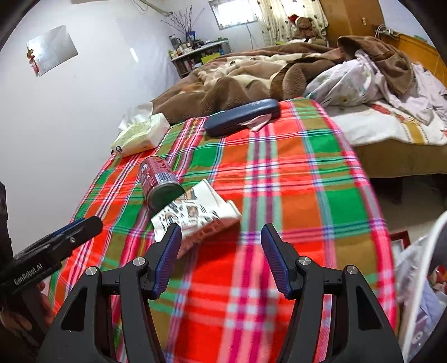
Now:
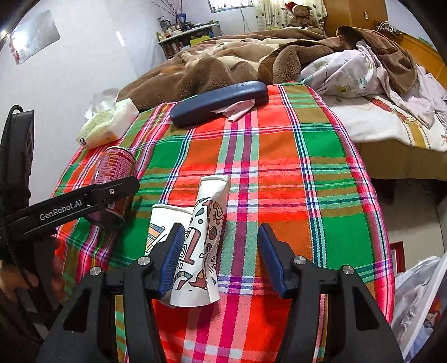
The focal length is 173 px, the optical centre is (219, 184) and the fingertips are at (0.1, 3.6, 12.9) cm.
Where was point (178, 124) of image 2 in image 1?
[211, 134]
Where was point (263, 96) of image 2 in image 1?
[277, 111]
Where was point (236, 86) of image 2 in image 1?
[255, 104]
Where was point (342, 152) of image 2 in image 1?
[339, 148]
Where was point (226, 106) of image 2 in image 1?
[249, 119]
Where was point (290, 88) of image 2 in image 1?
[297, 103]
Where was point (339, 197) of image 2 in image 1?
[338, 178]
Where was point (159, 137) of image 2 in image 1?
[196, 144]
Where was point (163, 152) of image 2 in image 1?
[202, 155]
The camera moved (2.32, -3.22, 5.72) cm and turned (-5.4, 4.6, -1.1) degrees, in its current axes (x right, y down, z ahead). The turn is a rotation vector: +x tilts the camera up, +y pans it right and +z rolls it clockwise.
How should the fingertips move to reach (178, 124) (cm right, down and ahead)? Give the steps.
Same point in image 1: (211, 134)
Lens distortion: too large to triangulate
Estimated depth ≈ 23.3 cm
Right of the camera ≈ -5.9 cm
Down from the camera ≈ -8.6 cm
From the fingertips = (right, down, depth) - fingertips = (-5.9, -8.6, 23.3) - (0.1, 3.6, 12.9) = (-6.0, -12.2, 10.4) cm
Between the fingers? no
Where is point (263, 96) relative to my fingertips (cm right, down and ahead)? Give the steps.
Same point in image 1: (277, 111)
Lens distortion: too large to triangulate
Estimated depth ≈ 21.5 cm
Right of the camera ≈ 6.2 cm
Down from the camera ≈ -12.4 cm
From the fingertips = (right, down, depth) - fingertips = (6.2, -12.4, 21.5) - (0.1, 3.6, 12.9) = (6.1, -16.0, 8.6) cm
Between the fingers? no
